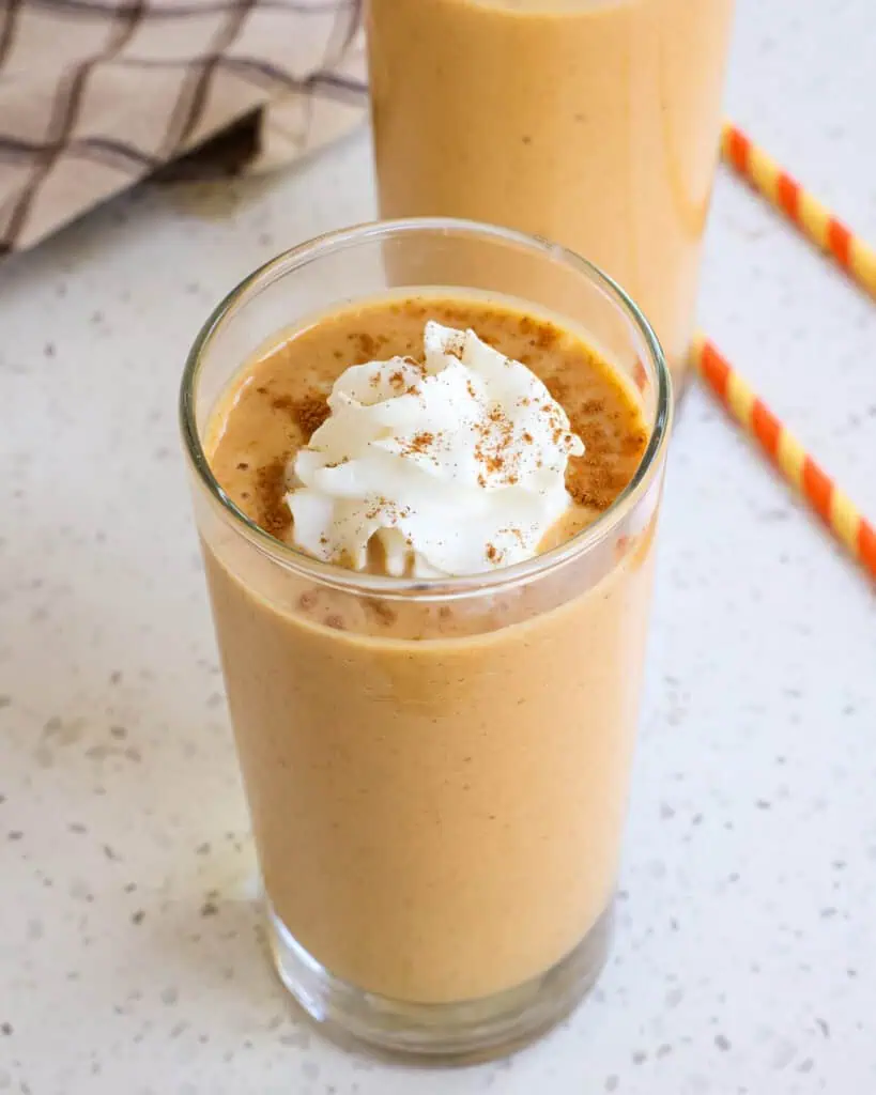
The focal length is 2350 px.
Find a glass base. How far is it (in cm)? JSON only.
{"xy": [441, 1020], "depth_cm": 43.5}
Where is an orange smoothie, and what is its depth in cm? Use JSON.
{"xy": [431, 697], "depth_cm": 36.4}
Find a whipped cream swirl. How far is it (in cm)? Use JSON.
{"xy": [433, 463], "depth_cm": 37.2}
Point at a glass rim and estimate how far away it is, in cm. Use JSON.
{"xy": [384, 581], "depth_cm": 34.8}
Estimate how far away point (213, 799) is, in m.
0.480
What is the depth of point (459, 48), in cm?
46.5
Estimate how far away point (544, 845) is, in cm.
40.4
